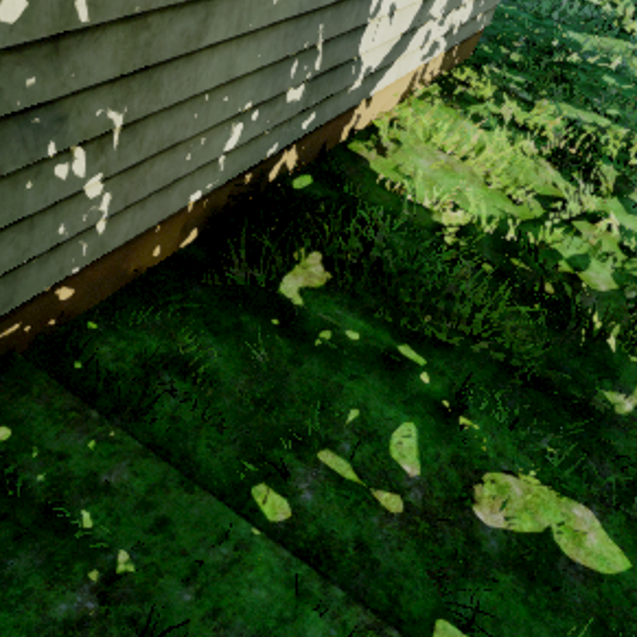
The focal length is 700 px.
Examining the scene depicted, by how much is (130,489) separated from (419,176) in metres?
3.91

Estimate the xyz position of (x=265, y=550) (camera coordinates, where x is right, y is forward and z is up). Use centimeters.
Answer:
(-24, 303, -103)

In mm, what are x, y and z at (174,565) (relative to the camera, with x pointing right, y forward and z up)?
(-614, 2827, -1041)

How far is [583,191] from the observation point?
23.5 ft

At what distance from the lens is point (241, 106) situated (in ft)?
13.7

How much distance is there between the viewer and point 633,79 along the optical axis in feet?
34.7

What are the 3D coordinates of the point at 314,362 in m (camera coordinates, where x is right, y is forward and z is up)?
(-0.05, 4.12, -0.26)

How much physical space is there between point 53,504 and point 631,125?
833cm

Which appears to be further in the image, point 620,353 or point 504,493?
point 620,353

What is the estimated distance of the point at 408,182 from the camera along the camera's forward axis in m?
6.22

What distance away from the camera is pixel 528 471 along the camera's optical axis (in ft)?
13.2

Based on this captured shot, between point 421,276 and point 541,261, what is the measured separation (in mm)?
1290

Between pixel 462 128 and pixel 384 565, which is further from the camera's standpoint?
pixel 462 128

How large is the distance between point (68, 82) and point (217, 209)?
2080 millimetres

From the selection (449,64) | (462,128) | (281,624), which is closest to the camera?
(281,624)

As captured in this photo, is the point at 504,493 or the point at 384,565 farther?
the point at 504,493

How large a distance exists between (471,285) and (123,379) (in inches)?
106

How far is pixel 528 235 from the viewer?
5951 millimetres

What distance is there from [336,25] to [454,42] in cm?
362

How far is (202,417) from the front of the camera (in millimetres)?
3509

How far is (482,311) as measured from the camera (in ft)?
16.0

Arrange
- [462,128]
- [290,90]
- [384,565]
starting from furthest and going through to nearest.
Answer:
1. [462,128]
2. [290,90]
3. [384,565]

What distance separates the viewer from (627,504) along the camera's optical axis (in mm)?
4104
